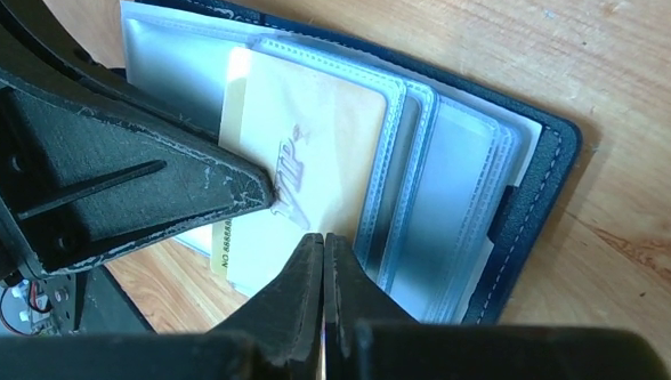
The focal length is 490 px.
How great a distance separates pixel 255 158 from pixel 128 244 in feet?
0.175

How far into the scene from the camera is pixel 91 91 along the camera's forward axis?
15.2cm

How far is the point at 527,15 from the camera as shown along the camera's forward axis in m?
0.115

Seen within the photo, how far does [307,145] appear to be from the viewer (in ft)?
0.468

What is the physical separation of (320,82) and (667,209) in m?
0.087

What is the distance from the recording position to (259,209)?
158 mm

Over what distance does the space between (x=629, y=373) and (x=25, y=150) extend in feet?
0.574

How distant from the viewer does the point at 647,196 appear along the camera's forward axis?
0.107 m

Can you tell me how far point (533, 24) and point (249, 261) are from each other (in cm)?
11.7

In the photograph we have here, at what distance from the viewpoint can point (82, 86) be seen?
0.499ft

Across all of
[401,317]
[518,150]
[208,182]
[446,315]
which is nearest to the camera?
[401,317]

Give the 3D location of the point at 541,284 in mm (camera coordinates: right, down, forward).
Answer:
(53, 24, 127)

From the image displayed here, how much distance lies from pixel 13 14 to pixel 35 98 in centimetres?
3.1

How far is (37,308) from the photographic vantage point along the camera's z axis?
1.241 ft

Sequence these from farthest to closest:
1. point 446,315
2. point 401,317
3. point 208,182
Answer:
point 208,182, point 446,315, point 401,317

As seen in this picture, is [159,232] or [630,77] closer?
[630,77]

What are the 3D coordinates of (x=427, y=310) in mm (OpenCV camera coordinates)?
(25, 33, 136)

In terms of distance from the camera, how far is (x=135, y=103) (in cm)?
15.9

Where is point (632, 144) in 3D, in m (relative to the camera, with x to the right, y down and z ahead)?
(0.064, -0.010, 0.106)

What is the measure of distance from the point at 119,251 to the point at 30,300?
10.88 inches

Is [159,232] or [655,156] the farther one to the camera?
[159,232]

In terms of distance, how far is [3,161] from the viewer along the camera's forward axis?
14.9 centimetres

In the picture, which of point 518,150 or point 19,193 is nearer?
point 518,150
